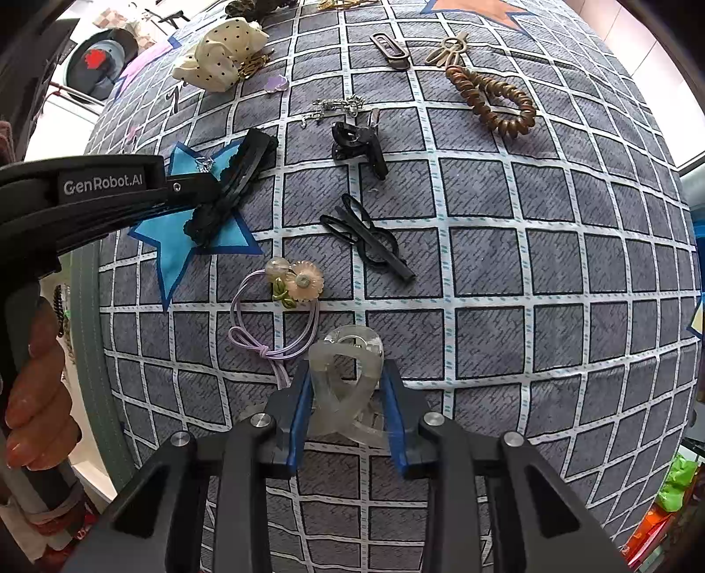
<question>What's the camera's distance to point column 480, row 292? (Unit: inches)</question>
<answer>~4.7 inches.</answer>
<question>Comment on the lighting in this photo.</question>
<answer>Bright and mostly even.</answer>
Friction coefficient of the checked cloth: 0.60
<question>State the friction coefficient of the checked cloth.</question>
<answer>The checked cloth's friction coefficient is 0.60.</answer>
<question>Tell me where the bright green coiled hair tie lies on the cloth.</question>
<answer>The coiled hair tie is brown, not bright green, and it lies toward the upper right of the cloth.</answer>
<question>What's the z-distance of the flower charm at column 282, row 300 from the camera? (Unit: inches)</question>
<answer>~5.0 inches.</answer>
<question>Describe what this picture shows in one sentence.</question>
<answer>A gripper holds a translucent whitish clip over a dark grey checked cloth scattered with hair accessories, while another gripper arm reaches in from the left.</answer>
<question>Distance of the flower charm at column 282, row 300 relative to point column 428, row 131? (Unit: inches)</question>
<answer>~4.8 inches.</answer>
